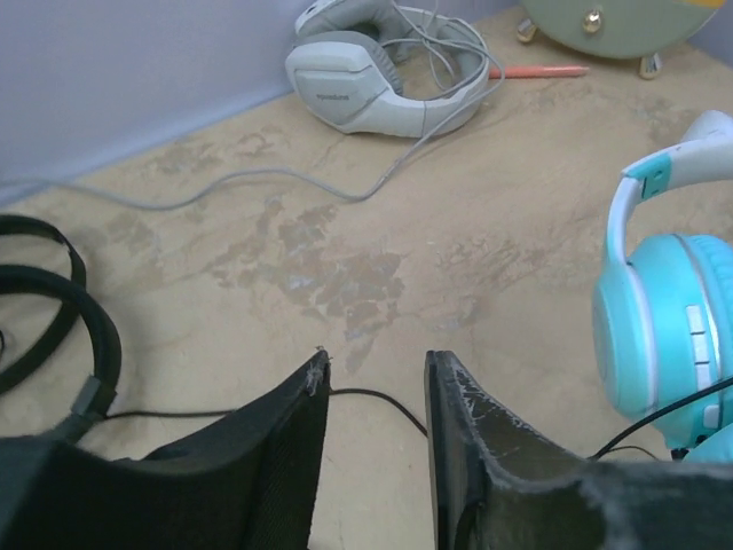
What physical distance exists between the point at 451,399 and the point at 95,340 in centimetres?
33.0

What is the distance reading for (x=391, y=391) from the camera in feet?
1.198

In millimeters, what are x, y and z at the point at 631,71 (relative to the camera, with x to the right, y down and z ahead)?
(315, -242, 556)

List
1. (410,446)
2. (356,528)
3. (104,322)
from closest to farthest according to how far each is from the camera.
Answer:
1. (356,528)
2. (410,446)
3. (104,322)

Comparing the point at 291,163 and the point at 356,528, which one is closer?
the point at 356,528

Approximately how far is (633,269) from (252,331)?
29.6 centimetres

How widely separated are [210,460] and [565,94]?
0.580 m

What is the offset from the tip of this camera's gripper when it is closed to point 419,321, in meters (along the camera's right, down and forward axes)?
(0.037, 0.011, 0.248)

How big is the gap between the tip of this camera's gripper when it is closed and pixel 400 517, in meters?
0.213

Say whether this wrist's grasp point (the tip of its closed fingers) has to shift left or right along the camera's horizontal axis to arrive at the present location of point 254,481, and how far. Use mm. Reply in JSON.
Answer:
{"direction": "left", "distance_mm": 23}

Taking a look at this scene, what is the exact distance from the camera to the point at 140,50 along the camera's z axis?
1.625 ft

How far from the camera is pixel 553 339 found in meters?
0.375

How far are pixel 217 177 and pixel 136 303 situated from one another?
0.495 ft

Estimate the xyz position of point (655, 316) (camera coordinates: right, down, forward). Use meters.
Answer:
(0.107, 0.015, 0.172)

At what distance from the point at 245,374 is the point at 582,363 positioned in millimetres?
257

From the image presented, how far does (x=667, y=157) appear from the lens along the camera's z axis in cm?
22.4

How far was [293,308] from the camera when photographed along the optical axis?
0.413 meters

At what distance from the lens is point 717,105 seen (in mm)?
512

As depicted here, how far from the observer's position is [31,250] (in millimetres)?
470

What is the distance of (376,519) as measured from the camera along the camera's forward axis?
31.7cm

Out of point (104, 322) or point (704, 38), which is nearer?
point (104, 322)

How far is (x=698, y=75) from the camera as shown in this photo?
0.546 meters

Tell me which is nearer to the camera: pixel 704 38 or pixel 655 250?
pixel 655 250

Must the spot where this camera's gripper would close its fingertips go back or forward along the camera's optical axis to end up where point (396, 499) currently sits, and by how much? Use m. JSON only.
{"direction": "forward", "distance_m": 0.174}

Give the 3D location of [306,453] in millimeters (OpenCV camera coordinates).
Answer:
(-13, 39, 109)

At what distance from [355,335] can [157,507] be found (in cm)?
34.4

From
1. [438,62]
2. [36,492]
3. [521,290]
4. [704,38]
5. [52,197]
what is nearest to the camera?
[36,492]
